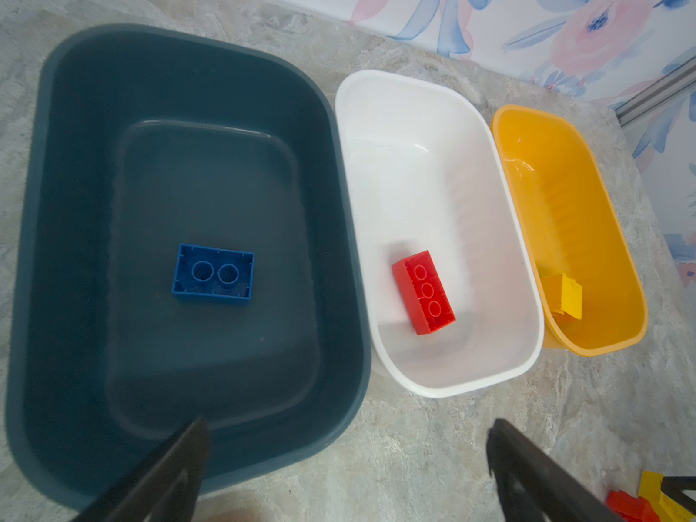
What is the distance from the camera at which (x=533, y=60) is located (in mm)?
472

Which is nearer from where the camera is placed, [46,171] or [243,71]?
[46,171]

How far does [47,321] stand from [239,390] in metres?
0.109

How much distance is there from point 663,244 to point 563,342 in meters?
0.442

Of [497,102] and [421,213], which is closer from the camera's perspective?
[421,213]

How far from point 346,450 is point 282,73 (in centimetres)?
26.7

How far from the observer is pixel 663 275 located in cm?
46.8

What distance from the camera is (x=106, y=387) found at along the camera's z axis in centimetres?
17.2

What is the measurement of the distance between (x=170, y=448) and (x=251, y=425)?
0.130 metres

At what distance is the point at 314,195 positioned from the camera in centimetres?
24.1

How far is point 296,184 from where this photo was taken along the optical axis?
0.846ft

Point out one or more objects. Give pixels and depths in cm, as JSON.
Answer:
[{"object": "dark blue tub", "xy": [71, 226], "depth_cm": 16.0}]

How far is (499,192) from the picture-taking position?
27.4cm

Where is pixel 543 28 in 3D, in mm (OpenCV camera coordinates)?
(280, -311, 427)

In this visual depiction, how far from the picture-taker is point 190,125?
0.236 meters

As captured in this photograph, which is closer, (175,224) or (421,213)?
(175,224)

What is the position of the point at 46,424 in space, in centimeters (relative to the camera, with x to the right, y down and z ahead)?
(-13.2, 6.7, 12.6)

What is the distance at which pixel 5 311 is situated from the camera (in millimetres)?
171
